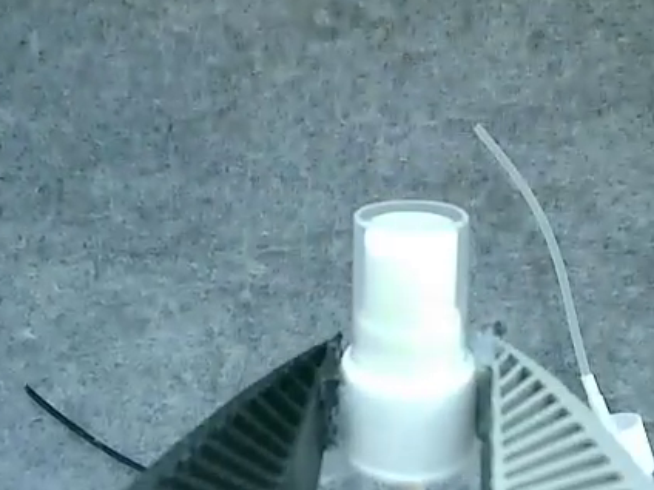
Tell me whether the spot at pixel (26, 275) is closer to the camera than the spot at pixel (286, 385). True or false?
False
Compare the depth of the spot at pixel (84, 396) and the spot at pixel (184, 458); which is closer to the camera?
The spot at pixel (184, 458)
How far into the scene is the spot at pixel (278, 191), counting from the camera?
25.4 cm
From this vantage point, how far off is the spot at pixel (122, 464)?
25.6 cm
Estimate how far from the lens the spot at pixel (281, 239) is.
25.3 cm
